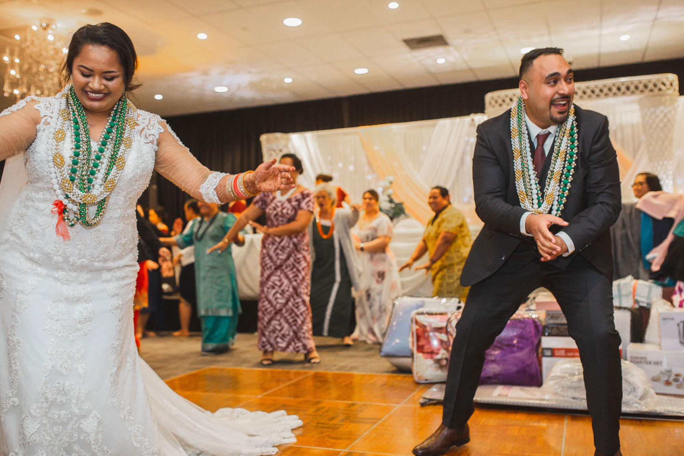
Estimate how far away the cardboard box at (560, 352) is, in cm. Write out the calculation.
Opposite edges: (543, 336), (543, 383)
True size ≈ 25.4 cm
Size in pixels = 383 - 336 = 47 px
Focal length ≈ 600 px
Depth = focal length · true size / size in pixels = 600 · 25.4 / 47 = 324.3 cm
